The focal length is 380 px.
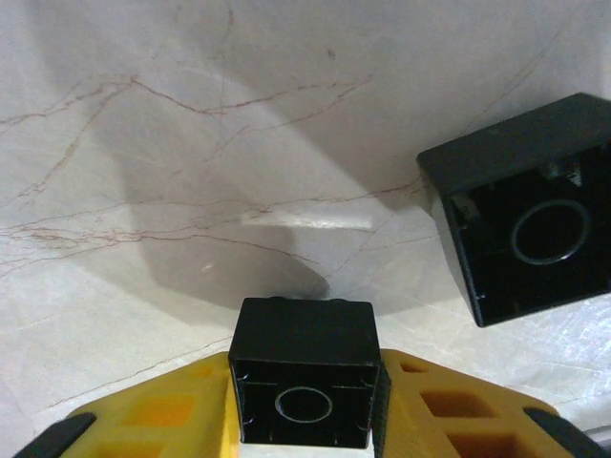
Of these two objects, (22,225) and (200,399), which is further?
(22,225)

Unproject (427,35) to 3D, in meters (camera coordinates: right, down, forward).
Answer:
(0.023, -0.036, 0.069)

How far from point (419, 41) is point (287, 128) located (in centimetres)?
3.0

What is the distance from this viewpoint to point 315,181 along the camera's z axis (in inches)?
3.34

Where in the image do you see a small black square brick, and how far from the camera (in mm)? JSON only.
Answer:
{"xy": [304, 367], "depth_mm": 78}

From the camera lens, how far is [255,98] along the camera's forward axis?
0.08 m

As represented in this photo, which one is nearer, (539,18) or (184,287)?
(539,18)

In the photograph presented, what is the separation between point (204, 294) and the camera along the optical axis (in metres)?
0.10

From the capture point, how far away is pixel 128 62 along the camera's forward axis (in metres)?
0.07

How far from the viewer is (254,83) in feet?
0.24

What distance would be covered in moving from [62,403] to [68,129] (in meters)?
0.10

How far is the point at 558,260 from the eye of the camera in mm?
67

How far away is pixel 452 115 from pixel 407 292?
0.05 metres

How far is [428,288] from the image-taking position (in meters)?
0.10

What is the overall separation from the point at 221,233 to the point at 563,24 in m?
0.08

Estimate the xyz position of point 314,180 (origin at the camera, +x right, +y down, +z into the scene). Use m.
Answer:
(0.003, -0.011, 0.085)

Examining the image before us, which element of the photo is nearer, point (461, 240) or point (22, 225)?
point (461, 240)

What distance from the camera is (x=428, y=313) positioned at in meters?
0.10
